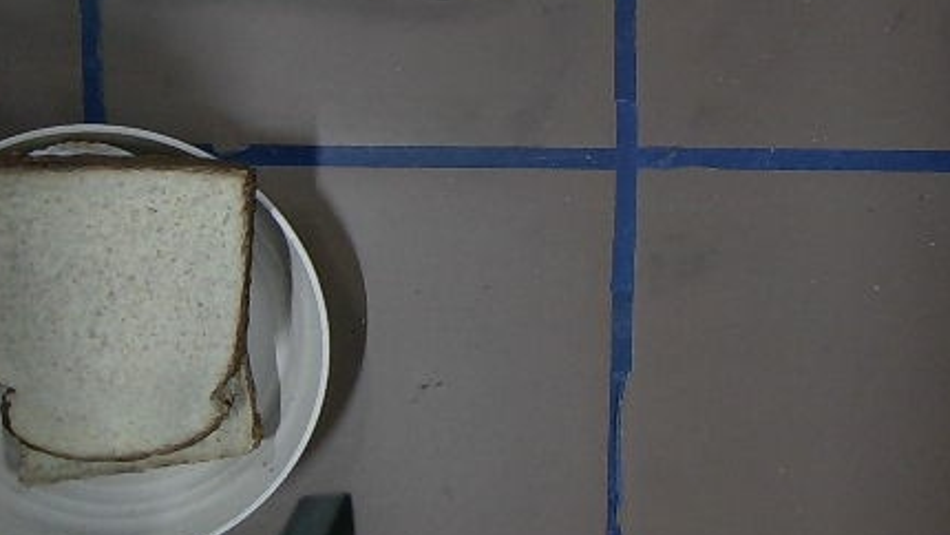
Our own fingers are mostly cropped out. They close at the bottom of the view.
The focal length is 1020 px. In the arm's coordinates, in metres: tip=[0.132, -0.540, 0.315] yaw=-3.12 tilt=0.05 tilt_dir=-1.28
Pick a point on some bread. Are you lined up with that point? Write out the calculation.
Bread: pixel (118, 261)
Spot straight below the gripper: (623, 235)
Offset right in the picture ≈ -0.219 m
Offset up in the picture ≈ -0.003 m
Picture right, in the arm's axes = (cos(yaw), sin(yaw)) = (cos(-3.12), sin(-3.12)) = (-1.000, -0.022)
Picture up, in the arm's axes = (-sin(yaw), cos(yaw)) = (0.022, -1.000)
Move = offset right * picture right + offset up * picture up = -0.219 * (-1.000, -0.022) + (-0.003) * (0.022, -1.000) = (0.219, 0.008) m
Target = tip + move = (0.132, -0.540) + (0.219, 0.008) = (0.351, -0.532) m
Distance to move = sqrt(0.219^2 + 0.008^2) = 0.219 m
Lined up (within 0.02 m)? 0.219 >= 0.02, so no
